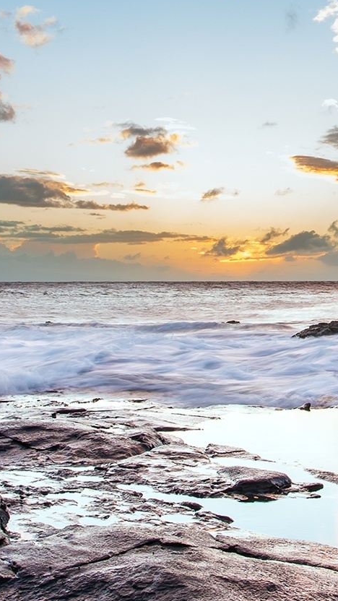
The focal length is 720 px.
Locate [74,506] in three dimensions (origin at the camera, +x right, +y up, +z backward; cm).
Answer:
(-62, -139, -501)

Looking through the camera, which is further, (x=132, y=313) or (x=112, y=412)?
(x=132, y=313)

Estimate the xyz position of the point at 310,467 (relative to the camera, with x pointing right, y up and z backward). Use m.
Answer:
(1.20, -1.41, -6.10)

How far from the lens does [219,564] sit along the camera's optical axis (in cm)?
378

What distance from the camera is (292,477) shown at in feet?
18.8

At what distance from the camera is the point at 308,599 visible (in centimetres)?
339

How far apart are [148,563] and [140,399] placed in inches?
263

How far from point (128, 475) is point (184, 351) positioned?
958 cm

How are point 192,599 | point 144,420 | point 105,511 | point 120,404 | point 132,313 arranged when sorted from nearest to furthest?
point 192,599 → point 105,511 → point 144,420 → point 120,404 → point 132,313

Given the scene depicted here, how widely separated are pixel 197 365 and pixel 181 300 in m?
34.2

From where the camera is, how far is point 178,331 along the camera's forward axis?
23099mm

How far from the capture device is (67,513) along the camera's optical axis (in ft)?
15.9

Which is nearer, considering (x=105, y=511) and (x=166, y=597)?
(x=166, y=597)

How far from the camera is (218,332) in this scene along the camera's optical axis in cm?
2178

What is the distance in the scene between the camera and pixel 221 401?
10.2 metres

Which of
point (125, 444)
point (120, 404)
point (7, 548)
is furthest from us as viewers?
point (120, 404)

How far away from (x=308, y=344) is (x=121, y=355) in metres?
4.24

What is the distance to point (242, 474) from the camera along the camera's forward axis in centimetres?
565

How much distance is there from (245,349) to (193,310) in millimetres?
20149

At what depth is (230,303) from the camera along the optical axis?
43.5 metres

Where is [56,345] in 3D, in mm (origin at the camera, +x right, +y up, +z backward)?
(-2356, -961, -15518)

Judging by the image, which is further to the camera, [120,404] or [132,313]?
[132,313]

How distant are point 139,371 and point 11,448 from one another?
6.10m
